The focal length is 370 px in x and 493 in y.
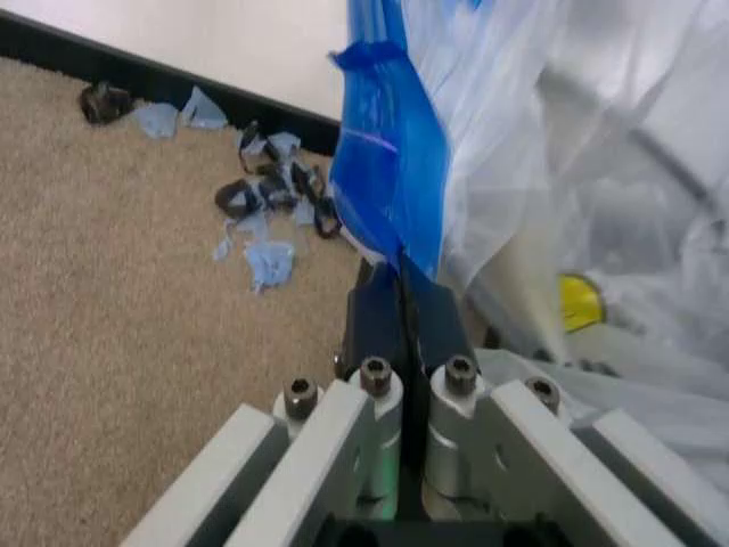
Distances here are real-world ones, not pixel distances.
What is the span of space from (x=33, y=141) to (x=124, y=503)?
1.171ft

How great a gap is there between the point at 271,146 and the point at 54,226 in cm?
26.0

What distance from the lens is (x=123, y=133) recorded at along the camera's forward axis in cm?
48.7

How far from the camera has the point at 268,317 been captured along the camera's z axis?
16.41 inches

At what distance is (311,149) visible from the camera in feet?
1.857

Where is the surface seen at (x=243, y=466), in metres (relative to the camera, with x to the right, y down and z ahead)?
(-0.021, 0.026, 0.066)

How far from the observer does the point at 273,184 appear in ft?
1.673

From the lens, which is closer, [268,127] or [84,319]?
[84,319]

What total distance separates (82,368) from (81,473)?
0.074 meters

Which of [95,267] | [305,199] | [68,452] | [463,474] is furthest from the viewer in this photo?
[305,199]

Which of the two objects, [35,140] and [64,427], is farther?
[35,140]

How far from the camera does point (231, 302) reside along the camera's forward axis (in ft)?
1.358

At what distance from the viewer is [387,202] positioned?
0.414 ft

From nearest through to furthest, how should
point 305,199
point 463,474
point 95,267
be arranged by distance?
point 463,474 < point 95,267 < point 305,199

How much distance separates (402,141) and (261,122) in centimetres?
46.9

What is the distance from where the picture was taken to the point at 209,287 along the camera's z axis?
1.358 ft

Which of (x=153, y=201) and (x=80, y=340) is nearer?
(x=80, y=340)

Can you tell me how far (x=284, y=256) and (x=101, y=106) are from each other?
0.298 m

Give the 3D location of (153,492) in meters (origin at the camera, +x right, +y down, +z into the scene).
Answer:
(-0.176, 0.137, 0.310)

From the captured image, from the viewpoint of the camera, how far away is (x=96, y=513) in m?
0.293

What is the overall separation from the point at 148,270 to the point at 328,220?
22.0 centimetres

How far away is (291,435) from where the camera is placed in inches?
3.22

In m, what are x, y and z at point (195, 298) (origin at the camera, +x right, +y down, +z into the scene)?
(-0.183, 0.018, 0.404)
